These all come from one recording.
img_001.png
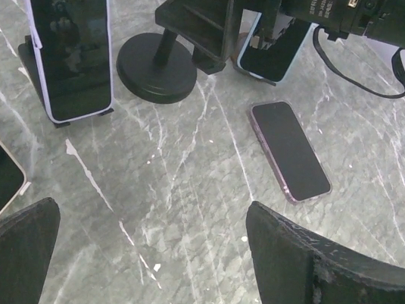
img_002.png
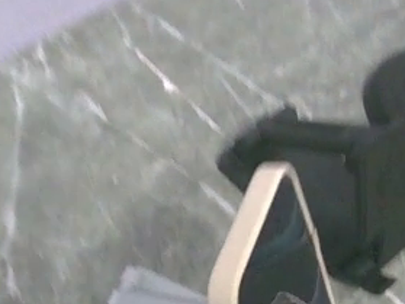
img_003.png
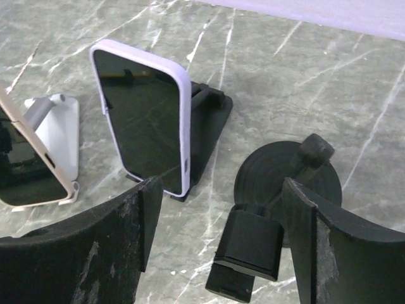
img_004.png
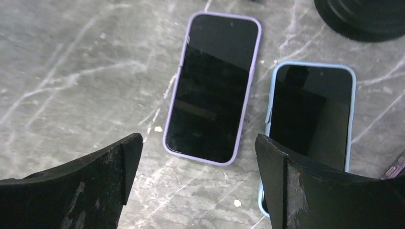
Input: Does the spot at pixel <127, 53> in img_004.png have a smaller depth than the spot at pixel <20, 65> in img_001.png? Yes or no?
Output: yes
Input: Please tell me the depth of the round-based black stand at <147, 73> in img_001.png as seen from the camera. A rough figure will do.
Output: 430 millimetres
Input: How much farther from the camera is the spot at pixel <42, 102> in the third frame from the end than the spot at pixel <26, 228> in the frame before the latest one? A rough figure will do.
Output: 105 millimetres
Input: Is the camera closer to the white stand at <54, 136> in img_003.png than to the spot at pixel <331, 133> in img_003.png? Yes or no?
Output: no
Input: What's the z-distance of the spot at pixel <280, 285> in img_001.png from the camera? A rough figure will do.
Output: 107 millimetres
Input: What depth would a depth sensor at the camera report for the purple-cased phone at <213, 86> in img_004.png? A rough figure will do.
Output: 208 millimetres
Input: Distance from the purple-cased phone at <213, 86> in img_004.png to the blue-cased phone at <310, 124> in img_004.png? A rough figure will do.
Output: 99 millimetres
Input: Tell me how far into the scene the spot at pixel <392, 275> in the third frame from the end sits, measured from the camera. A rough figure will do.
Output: 406 millimetres
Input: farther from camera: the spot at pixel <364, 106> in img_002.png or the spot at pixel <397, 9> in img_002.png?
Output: the spot at pixel <397, 9> in img_002.png
